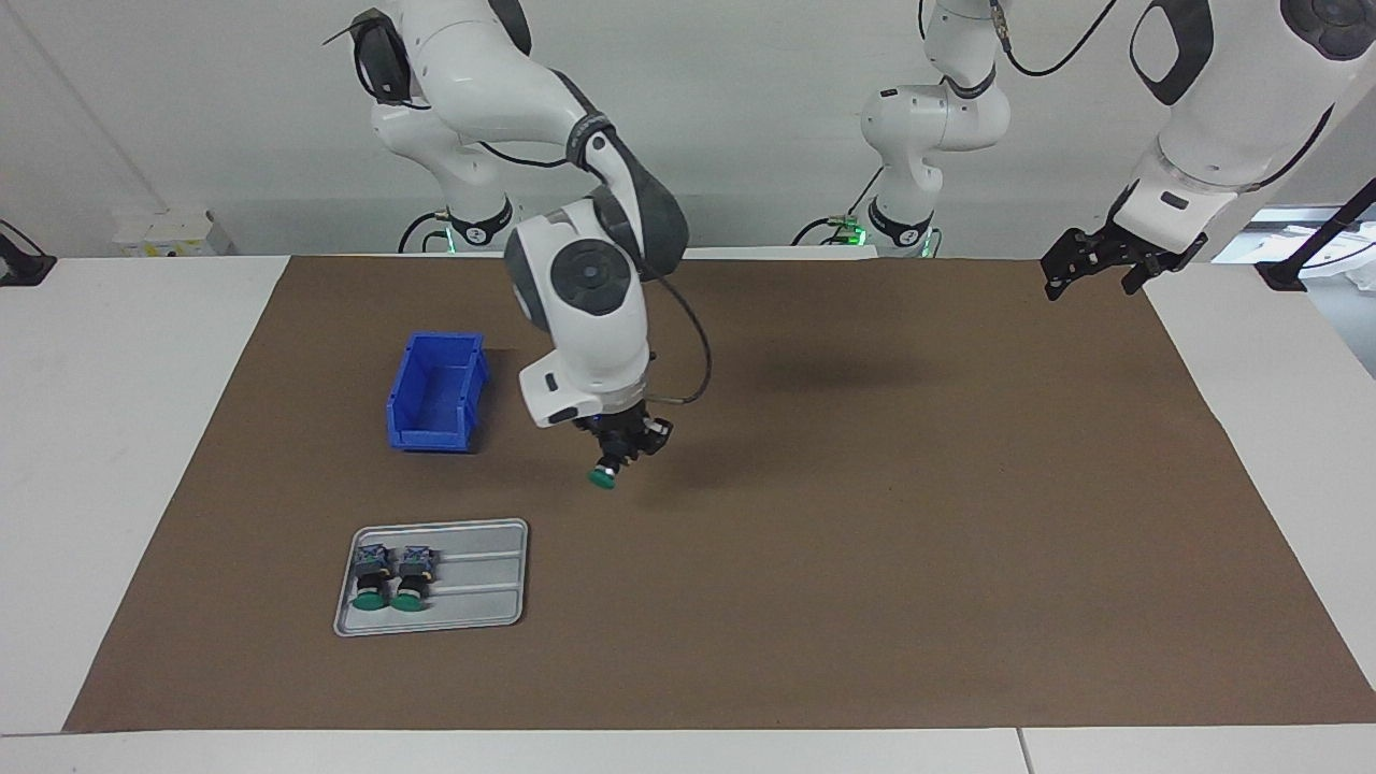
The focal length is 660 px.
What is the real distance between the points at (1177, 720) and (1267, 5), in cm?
77.1
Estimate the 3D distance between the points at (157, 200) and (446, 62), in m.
1.694
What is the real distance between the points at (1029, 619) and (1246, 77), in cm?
64.7
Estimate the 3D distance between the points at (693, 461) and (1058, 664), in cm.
54.0
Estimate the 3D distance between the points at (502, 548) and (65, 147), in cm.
174.3
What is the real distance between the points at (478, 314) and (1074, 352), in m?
1.030
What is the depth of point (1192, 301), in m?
1.213
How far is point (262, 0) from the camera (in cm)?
142.7
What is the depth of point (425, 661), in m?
0.823
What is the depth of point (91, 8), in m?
1.417
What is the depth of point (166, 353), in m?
1.089
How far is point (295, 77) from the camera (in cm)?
155.8
